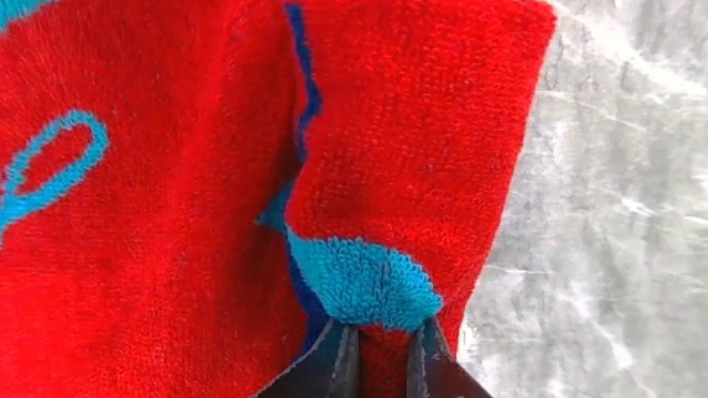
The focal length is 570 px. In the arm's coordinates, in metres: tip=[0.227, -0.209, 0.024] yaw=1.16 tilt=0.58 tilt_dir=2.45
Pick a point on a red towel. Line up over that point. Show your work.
Red towel: at (125, 192)
Going straight down, the gripper lands at: (386, 300)
Gap right in the image ~ -0.064 m
Gap up in the image ~ 0.034 m
Image right, in the arm's axes = (cos(yaw), sin(yaw)) = (cos(1.16), sin(1.16)) = (0.399, 0.917)
Image up, in the arm's axes = (-sin(yaw), cos(yaw)) = (-0.917, 0.399)
Move = gap right * image right + gap up * image up = -0.064 * (0.399, 0.917) + 0.034 * (-0.917, 0.399) = (-0.057, -0.045) m
Target = tip + move = (0.227, -0.209) + (-0.057, -0.045) = (0.170, -0.254) m
Length of the move = sqrt((-0.057)**2 + (-0.045)**2) = 0.073 m
Lined up before the move (within 0.02 m)? 0.073 >= 0.02, so no
